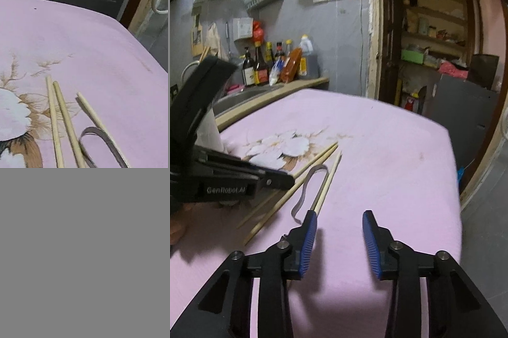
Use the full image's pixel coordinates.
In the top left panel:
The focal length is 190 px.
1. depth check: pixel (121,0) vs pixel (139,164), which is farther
pixel (121,0)
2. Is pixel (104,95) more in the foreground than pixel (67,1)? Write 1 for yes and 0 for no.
1
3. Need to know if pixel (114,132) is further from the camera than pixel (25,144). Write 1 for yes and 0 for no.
1
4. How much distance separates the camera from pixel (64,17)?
30.1cm
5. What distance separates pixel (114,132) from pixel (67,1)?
107.3cm
